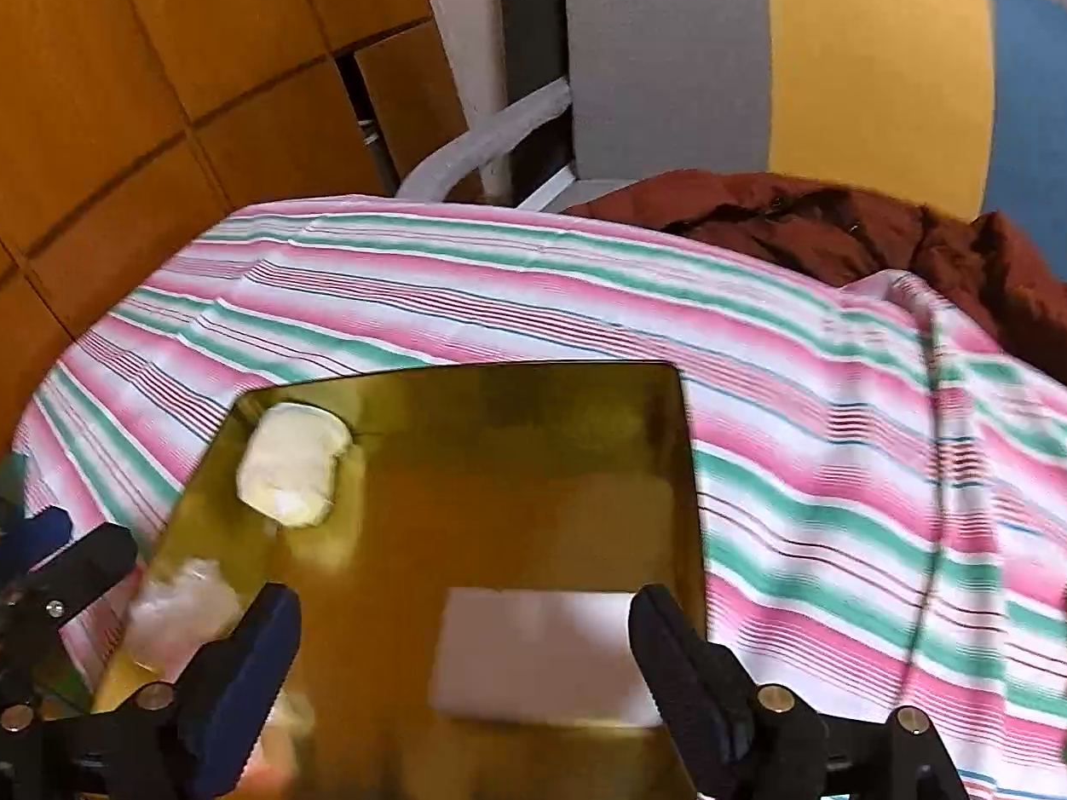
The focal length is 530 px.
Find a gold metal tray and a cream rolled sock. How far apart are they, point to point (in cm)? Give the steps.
Gold metal tray: pixel (465, 789), depth ≈ 19.1 cm
Cream rolled sock: pixel (291, 475), depth ≈ 28.8 cm
Difference across the image ≈ 16.4 cm
Depth difference = 28.8 − 19.1 = 9.7 cm
Straight-line distance = √(difference across the image² + depth difference²) = √(16.4² + 9.7²) = 19.1 cm
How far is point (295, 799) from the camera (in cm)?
20.2
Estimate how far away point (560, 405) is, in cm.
28.3
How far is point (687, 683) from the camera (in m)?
0.082
